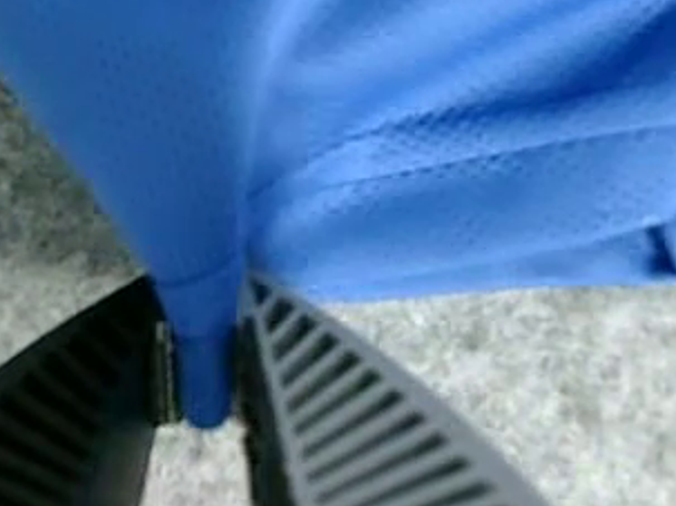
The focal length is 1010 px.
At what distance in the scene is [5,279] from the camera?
0.409 feet

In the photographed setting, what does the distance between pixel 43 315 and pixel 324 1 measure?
0.053 metres

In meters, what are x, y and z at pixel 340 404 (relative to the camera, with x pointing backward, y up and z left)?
(-0.101, -0.014, 0.000)

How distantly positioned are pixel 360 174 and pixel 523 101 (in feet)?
0.069

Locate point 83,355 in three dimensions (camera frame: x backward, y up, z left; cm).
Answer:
(-10.8, -1.1, 2.7)

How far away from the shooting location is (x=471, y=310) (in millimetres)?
129

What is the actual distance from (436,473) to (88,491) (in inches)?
1.22

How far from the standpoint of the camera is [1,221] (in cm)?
12.3

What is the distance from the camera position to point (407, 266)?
0.125 m

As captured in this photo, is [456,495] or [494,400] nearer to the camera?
[456,495]

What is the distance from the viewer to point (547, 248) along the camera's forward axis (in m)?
0.125

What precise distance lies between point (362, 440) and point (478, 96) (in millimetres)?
46

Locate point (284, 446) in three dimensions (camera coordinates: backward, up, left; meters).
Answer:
(-0.096, -0.018, 0.005)

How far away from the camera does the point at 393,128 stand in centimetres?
12.3

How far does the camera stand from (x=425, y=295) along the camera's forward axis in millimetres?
127

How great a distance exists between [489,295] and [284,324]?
0.097 ft

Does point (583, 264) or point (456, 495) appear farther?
point (583, 264)

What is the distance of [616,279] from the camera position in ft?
0.419

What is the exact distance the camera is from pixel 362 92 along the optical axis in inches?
4.72
